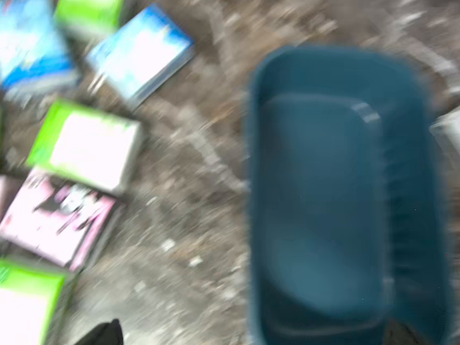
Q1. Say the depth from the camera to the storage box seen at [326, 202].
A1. Around 27.4 cm.

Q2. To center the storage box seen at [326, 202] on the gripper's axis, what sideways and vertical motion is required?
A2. Right by 7.6 cm, down by 5.6 cm.

